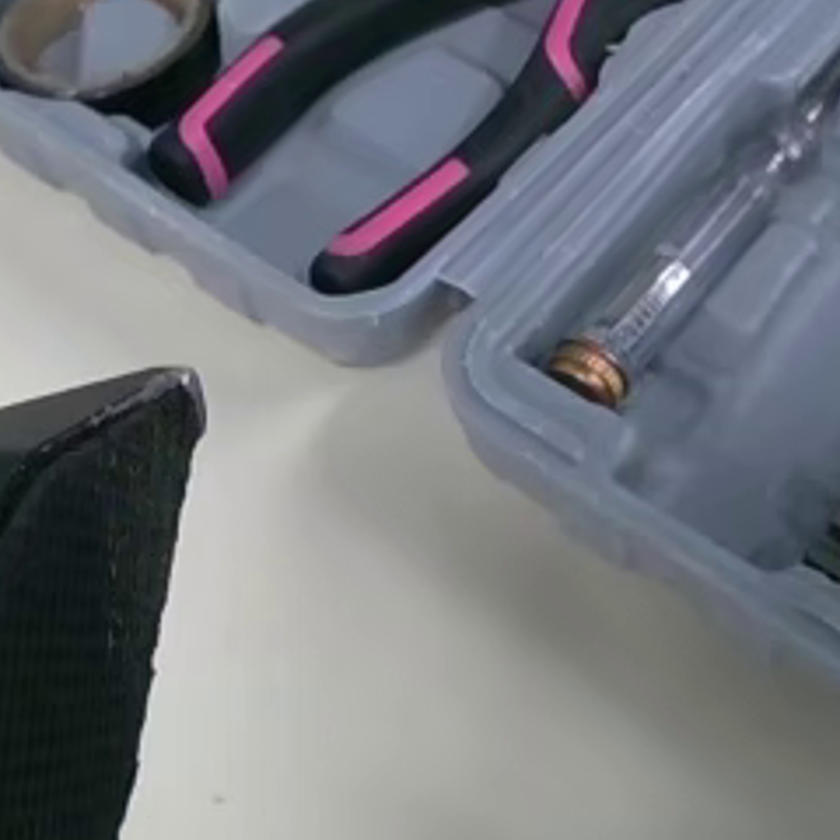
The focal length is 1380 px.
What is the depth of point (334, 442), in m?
0.224
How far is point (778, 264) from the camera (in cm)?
23.2
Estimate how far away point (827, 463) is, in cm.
21.3
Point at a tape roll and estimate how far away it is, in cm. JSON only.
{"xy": [78, 33], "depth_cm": 26.2}
